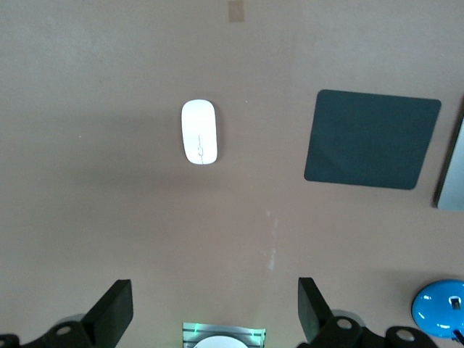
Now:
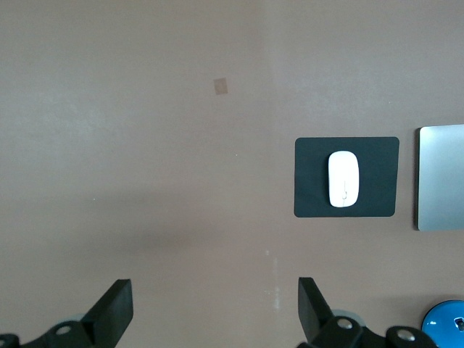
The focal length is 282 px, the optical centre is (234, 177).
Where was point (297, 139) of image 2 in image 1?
[321, 91]
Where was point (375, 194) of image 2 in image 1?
[398, 164]
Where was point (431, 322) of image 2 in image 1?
[425, 297]
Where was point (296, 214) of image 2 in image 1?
[305, 177]
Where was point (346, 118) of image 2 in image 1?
[384, 70]
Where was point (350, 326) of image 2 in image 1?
on the gripper
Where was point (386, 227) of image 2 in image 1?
[402, 201]
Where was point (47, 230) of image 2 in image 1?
[28, 166]
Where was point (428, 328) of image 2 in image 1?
[421, 303]
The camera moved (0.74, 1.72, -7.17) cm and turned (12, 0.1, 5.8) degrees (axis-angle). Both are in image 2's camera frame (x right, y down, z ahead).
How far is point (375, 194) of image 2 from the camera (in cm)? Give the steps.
Match in image 1: (398, 164)
Lens distortion: small
With the camera's turn undone = (398, 164) rotated by (-12, -0.1, -5.8) degrees = (399, 207)
Shift in x = 399 − 375 = 24 px
Pixels from centre = 399 − 234 = 165 px
Depth = (focal length × move right − pixels from centre × move ahead) ÷ shift = (282 × 0.74 − 165 × (-7.17)) ÷ 24 = (208.68 − (-1183.05)) ÷ 24 = 1391.73 ÷ 24 = 58.0 cm
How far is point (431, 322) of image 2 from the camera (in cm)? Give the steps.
Match in image 1: (425, 297)
Lens distortion: small
With the camera's turn undone = (425, 297) rotated by (-12, -0.1, -5.8) degrees = (462, 351)
Shift in x = 462 − 431 = 31 px
Pixels from centre = 462 − 234 = 228 px
Depth = (focal length × move right − pixels from centre × move ahead) ÷ shift = (282 × 0.74 − 228 × (-7.17)) ÷ 31 = (208.68 − (-1634.76)) ÷ 31 = 1843.44 ÷ 31 = 59.5 cm
